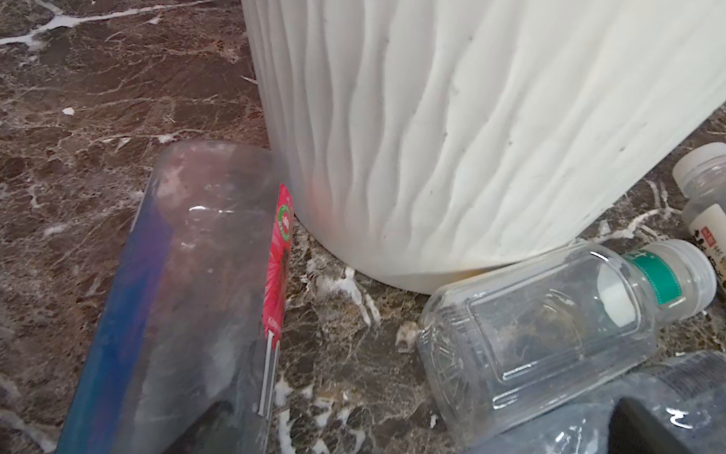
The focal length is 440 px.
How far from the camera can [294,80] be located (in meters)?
0.167

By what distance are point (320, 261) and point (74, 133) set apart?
0.168 m

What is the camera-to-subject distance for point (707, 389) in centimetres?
18.7

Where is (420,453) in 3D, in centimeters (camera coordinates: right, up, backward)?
(2.9, -9.7, -21.8)

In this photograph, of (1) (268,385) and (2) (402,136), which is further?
(1) (268,385)

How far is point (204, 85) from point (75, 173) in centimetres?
9.2

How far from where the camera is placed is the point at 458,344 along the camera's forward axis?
7.38 inches

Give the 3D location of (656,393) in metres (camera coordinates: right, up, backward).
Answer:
(0.128, -0.067, -0.187)

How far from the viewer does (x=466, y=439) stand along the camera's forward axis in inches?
8.05

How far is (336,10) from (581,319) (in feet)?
0.526

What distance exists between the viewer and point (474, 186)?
159mm

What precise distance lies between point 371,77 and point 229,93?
0.209 m

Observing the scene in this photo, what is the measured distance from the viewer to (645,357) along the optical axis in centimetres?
20.0

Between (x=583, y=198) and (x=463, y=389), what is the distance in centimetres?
8.9

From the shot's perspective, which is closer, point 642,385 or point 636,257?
point 642,385

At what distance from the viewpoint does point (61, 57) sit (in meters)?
0.316

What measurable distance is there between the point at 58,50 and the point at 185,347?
25.3 centimetres

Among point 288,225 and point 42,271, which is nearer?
point 288,225

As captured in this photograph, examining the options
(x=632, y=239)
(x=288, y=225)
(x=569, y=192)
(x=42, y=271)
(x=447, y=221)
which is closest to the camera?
(x=569, y=192)

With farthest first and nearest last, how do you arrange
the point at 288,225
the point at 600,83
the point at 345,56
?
the point at 288,225, the point at 345,56, the point at 600,83

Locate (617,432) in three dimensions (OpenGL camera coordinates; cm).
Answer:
(5.3, -4.0, -9.1)

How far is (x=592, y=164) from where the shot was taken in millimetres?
146

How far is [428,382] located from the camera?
0.233 metres
